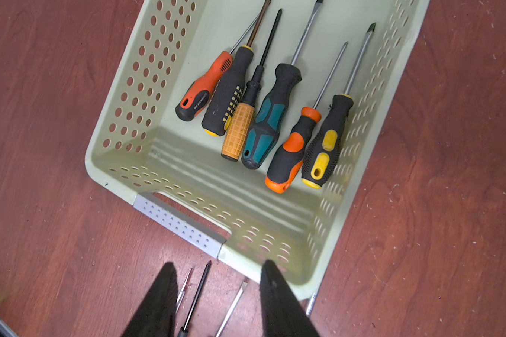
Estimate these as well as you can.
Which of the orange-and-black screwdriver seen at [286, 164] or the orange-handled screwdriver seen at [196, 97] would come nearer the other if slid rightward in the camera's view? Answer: the orange-handled screwdriver
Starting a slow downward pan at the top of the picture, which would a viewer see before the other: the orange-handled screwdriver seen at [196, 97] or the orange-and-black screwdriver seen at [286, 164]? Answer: the orange-handled screwdriver
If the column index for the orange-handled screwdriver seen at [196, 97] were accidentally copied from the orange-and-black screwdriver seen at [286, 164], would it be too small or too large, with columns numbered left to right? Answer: too large
